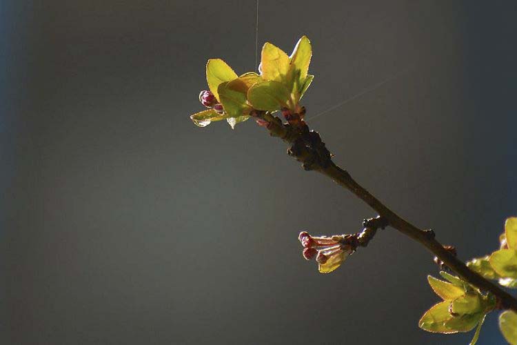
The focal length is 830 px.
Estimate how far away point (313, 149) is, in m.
0.269
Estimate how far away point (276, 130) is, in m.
0.276
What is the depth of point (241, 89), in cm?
27.6
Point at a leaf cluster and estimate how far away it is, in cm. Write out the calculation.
Location: (258, 87)
Edge pixels: (190, 117), (310, 59)
Size in the image = sqrt((310 - 190)^2 + (117 - 59)^2) = 133 px
True size: about 4.5 cm
Distance = focal length * true size / size in the image = 830 * 4.5 / 133 = 28.1 cm
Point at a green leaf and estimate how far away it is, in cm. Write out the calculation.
Location: (299, 65)
Edge pixels: (298, 98), (305, 36)
Size in the image = sqrt((305 - 298)^2 + (98 - 36)^2) = 62 px
True size: about 2.1 cm
Distance = focal length * true size / size in the image = 830 * 2.1 / 62 = 28.1 cm
